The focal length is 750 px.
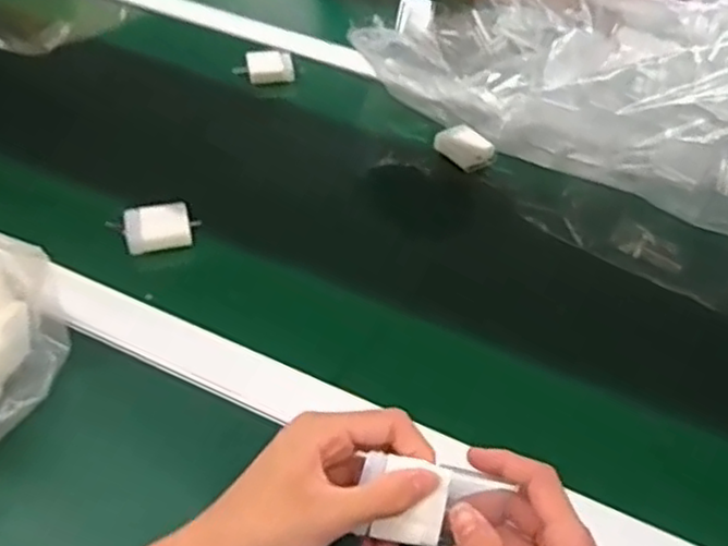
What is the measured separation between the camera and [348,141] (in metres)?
0.899

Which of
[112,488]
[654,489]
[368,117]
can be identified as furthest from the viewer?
[368,117]

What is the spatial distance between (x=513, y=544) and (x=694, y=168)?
1.376 feet

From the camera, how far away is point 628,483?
0.682m

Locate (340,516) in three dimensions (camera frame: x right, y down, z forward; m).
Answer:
(-0.009, 0.120, 0.380)

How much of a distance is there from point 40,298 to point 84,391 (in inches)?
2.66

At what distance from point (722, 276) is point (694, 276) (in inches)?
1.03

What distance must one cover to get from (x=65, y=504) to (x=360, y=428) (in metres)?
0.231

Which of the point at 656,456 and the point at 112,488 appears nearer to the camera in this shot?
the point at 112,488

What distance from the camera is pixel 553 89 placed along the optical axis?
2.309ft

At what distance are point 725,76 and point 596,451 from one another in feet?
1.225

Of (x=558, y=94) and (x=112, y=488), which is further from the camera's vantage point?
(x=558, y=94)

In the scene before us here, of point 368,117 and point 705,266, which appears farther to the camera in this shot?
point 368,117

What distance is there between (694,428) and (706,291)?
0.435ft

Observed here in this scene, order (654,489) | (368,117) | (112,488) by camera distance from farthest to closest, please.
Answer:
(368,117), (654,489), (112,488)

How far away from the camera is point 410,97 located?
82.3 cm

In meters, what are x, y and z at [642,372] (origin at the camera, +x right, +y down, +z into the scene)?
(0.275, 0.098, 0.703)

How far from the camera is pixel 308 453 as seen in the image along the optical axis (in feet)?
1.293

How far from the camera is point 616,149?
662 millimetres

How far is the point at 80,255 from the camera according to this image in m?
0.889

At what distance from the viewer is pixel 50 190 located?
866 millimetres

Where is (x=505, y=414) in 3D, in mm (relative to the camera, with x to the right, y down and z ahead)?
(146, 145, 753)

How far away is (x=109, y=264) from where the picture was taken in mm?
899
